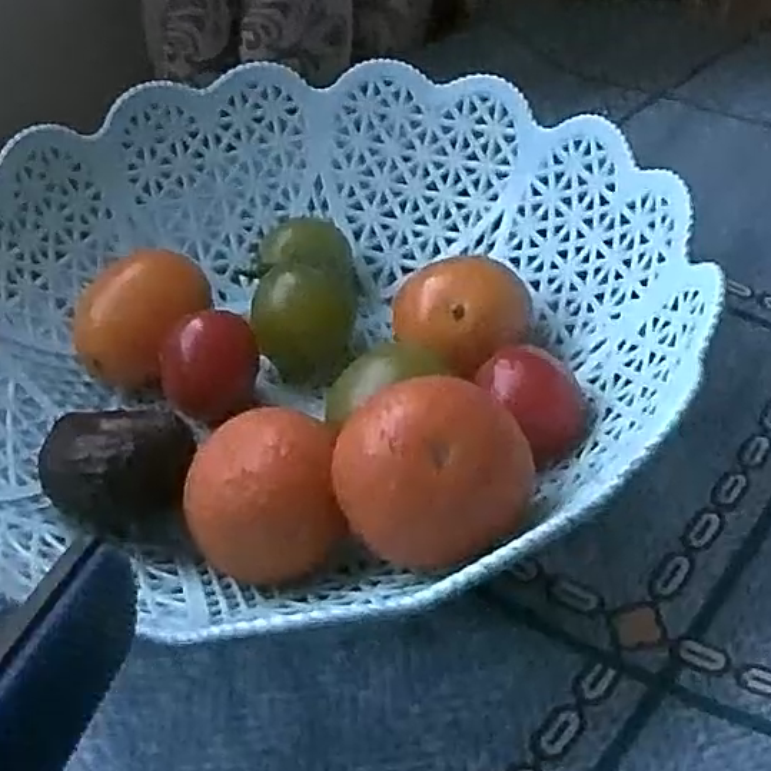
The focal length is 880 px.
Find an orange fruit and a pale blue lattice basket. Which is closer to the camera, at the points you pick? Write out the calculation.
Orange fruit: pixel (435, 468), depth ~ 16.1 cm
Pale blue lattice basket: pixel (426, 172), depth ~ 29.0 cm
Depths: 16.1 < 29.0
Closer to the camera: orange fruit
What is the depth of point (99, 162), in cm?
26.6
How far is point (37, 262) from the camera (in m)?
0.246
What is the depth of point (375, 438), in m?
0.165
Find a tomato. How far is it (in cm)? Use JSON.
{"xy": [212, 345], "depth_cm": 21.7}
